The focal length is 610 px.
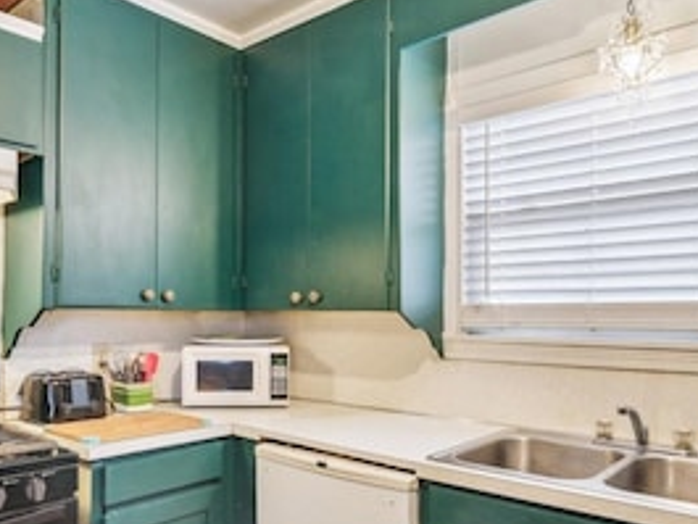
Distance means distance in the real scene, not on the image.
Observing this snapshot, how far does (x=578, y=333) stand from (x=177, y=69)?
6.00ft

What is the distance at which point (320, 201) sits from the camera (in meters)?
2.45

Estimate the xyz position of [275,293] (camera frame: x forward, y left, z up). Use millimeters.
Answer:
(2579, 325, -152)

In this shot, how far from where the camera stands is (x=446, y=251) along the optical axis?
2314 mm

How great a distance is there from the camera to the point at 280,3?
258 centimetres

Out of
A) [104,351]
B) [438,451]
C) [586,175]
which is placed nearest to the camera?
[438,451]

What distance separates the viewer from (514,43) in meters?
2.20

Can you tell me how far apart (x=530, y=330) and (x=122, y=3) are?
75.4 inches

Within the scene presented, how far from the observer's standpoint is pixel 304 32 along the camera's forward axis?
2.56m

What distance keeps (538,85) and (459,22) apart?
0.33 meters

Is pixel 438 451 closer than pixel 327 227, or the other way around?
pixel 438 451

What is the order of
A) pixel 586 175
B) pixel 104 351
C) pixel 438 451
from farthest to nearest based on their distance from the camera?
pixel 104 351 > pixel 586 175 > pixel 438 451

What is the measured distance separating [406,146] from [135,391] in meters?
1.40

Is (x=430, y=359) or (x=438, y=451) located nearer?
(x=438, y=451)

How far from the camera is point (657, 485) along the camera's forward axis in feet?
5.61

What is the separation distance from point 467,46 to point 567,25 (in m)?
0.36

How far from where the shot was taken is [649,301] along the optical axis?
1.92 metres

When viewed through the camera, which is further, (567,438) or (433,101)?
(433,101)

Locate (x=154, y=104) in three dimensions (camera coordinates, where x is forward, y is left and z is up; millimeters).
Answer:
(2431, 776, 598)

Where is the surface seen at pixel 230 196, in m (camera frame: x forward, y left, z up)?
(2.71, 0.54, 0.27)

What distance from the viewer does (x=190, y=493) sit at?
1.95 metres

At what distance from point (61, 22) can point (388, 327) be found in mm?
1624

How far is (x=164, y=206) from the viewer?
8.03 ft
